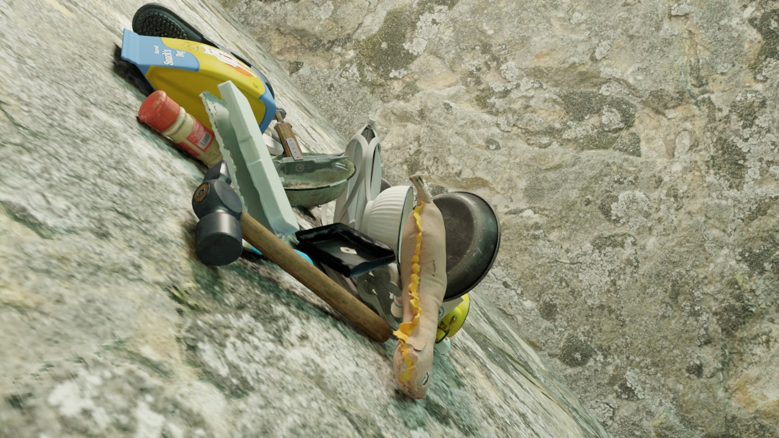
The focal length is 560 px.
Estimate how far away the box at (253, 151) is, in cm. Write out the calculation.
Opposite edges: (221, 84), (284, 239)
True span ~ 20.6 cm
Apparent span = sqrt((284 - 221)**2 + (239 - 84)**2) = 167 px
Distance = focal length * true span / apparent span = 560 * 20.6 / 167 = 69.1 cm
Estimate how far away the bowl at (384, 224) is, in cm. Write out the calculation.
Opposite edges: (410, 185), (392, 250)
True span ~ 10.0 cm
Apparent span = sqrt((410 - 392)**2 + (250 - 185)**2) = 67 px
Distance = focal length * true span / apparent span = 560 * 10.0 / 67 = 83.6 cm
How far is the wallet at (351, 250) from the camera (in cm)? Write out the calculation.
Opposite edges: (296, 232), (395, 260)
True span ~ 13.8 cm
Apparent span = sqrt((395 - 296)**2 + (260 - 232)**2) = 103 px
Distance = focal length * true span / apparent span = 560 * 13.8 / 103 = 75.0 cm
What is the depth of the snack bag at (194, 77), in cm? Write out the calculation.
Opposite edges: (124, 29), (269, 123)
True span ~ 24.8 cm
Apparent span = sqrt((269 - 124)**2 + (123 - 29)**2) = 173 px
Distance = focal length * true span / apparent span = 560 * 24.8 / 173 = 80.3 cm
